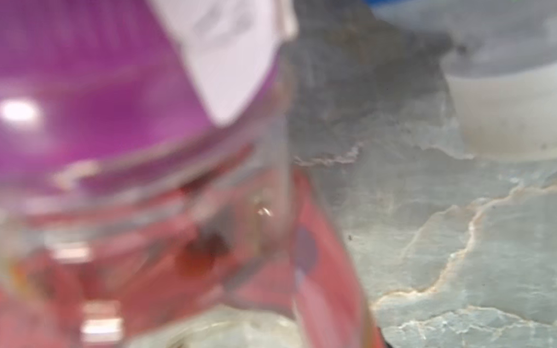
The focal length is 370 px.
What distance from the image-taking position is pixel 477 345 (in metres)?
0.163

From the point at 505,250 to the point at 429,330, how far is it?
0.042m

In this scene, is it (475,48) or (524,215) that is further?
(524,215)

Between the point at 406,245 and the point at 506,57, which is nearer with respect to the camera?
the point at 506,57

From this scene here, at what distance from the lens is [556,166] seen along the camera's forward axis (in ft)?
0.451

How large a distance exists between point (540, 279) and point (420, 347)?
0.169 ft

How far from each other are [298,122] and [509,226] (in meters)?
0.085

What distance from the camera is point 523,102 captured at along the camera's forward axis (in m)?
0.085

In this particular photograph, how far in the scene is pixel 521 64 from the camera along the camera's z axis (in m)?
0.083

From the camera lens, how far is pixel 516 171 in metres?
0.138

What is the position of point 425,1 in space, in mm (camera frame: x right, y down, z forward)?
(30, -34, 78)

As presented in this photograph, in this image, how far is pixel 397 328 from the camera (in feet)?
0.523

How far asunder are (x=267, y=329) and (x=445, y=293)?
90mm

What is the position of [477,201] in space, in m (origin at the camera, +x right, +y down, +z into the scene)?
(0.070, 0.009, 0.141)

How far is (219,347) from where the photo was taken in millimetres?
141

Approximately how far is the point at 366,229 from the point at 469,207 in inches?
1.44

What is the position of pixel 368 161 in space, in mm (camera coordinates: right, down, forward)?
(31, -5, 134)

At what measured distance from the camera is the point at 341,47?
0.120 metres

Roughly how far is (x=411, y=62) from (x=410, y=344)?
10.8cm

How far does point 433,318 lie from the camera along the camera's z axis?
15.8 cm
